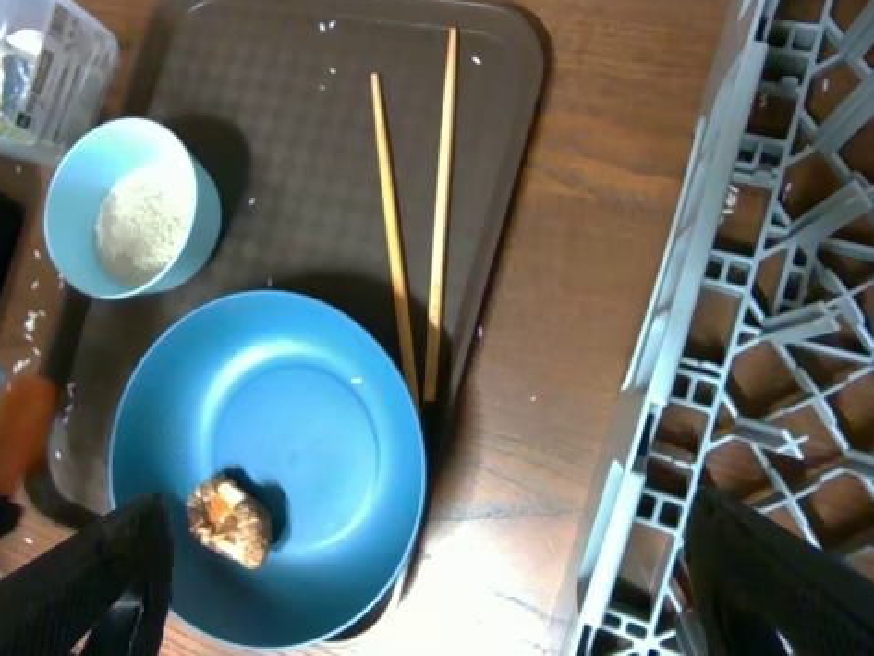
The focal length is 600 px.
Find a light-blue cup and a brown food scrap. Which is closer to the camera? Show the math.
Light-blue cup: at (130, 145), depth ≈ 41.0 cm
Brown food scrap: at (228, 516), depth ≈ 36.9 cm
Depths: 36.9 < 41.0
Closer to the camera: brown food scrap
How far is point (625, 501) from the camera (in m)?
0.243
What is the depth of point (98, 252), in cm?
42.5
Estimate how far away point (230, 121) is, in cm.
42.5
